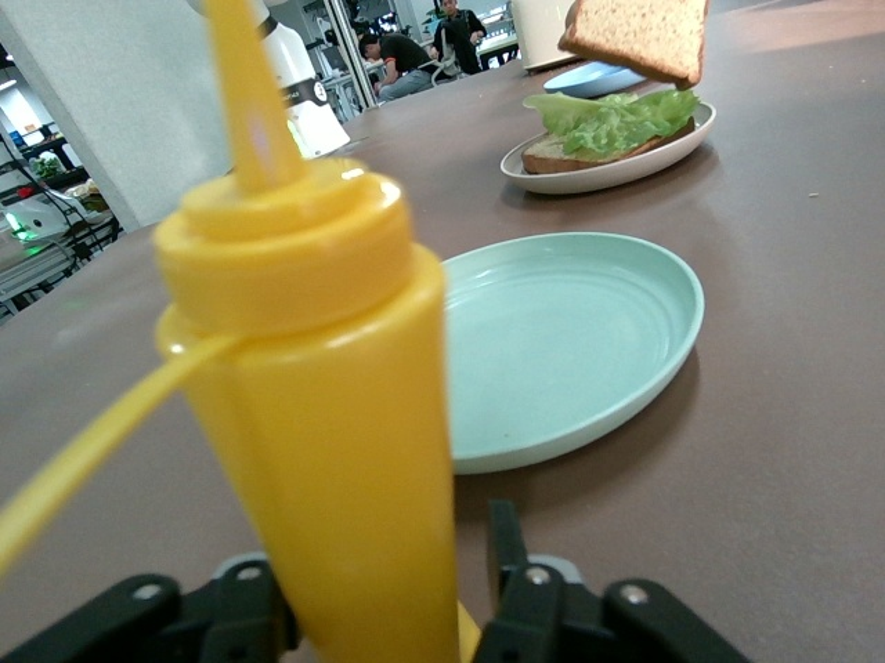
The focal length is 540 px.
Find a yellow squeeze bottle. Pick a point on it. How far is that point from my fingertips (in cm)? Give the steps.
Where the fingertips would meet: pixel (410, 528), depth ≈ 16.4 cm
Yellow squeeze bottle: pixel (291, 256), depth ≈ 6.7 cm
Forward = object depth - fingertip depth = 6.7 - 16.4 = -9.7 cm
Right of the fingertips ≈ -0.9 cm
Down from the fingertips ≈ -6.9 cm
Total distance = sqrt(forward^2 + right^2 + down^2) = sqrt((-9.7)^2 + (-0.9)^2 + (-6.9)^2) = 11.9 cm
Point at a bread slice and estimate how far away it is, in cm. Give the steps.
Location: (653, 37)
Opposite edges: (564, 32), (703, 45)
Span in pixels = sqrt((703 - 564)^2 + (45 - 32)^2) = 140 px
Physical span ≈ 12.3 cm
Depth = focal length * physical span / span in pixels = 540 * 12.3 / 140 = 47.4 cm
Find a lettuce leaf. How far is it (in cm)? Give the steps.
Location: (603, 127)
Opposite edges: (546, 126), (687, 122)
Span in pixels = sqrt((687 - 546)^2 + (126 - 122)^2) = 141 px
Physical span ≈ 13.6 cm
Depth = focal length * physical span / span in pixels = 540 * 13.6 / 141 = 52.1 cm
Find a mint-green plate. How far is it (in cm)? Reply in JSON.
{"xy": [573, 325], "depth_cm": 29.2}
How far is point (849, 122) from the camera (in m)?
0.424
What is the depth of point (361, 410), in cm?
7.6
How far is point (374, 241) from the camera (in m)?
0.072
